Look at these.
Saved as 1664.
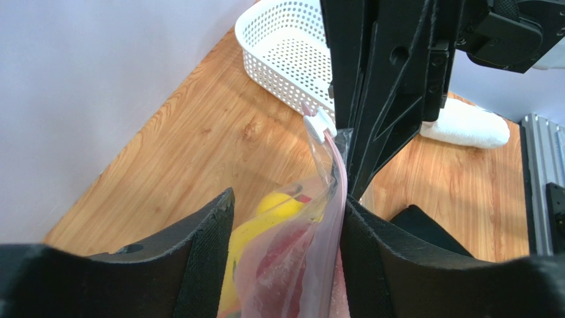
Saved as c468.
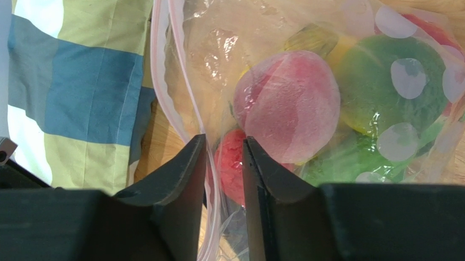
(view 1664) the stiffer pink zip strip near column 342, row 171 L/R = right
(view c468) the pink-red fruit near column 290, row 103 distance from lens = 160 millimetres
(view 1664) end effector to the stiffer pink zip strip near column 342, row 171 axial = 5 millimetres
